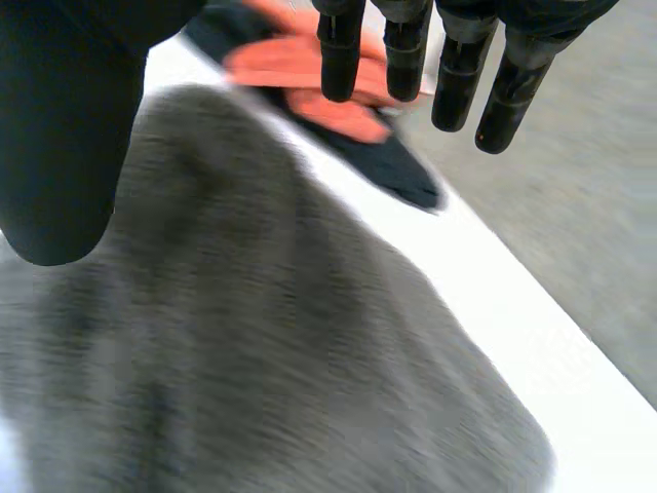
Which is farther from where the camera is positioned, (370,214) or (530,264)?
(530,264)

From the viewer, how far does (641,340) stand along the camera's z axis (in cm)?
53.4

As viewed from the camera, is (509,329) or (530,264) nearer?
(509,329)

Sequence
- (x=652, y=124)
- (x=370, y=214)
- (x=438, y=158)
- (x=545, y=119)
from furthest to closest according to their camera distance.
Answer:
(x=438, y=158)
(x=545, y=119)
(x=652, y=124)
(x=370, y=214)

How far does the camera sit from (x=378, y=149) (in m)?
0.47

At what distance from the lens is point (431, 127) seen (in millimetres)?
858

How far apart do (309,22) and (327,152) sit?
17.1 centimetres

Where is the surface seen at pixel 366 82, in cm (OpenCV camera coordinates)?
(4.7, -18.1, 45.4)

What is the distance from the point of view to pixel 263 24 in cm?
45.4

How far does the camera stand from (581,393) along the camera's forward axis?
39.3 centimetres

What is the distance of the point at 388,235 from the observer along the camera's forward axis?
1.245 feet

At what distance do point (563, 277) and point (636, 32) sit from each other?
381 millimetres

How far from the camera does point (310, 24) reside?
0.48 m

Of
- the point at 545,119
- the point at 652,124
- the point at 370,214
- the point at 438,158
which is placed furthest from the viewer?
the point at 438,158

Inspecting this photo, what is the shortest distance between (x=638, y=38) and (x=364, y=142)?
0.48 metres

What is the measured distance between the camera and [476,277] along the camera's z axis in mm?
451

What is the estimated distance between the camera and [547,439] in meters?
0.29

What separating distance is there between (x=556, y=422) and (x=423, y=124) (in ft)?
2.25

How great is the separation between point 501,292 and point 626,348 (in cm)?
23.5

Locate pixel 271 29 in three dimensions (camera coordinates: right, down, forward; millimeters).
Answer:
(-61, -243, 457)

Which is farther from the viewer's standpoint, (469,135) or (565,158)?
(469,135)

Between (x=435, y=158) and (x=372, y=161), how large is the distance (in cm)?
41.5

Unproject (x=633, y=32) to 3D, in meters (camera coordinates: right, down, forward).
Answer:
(0.462, -0.315, 0.600)
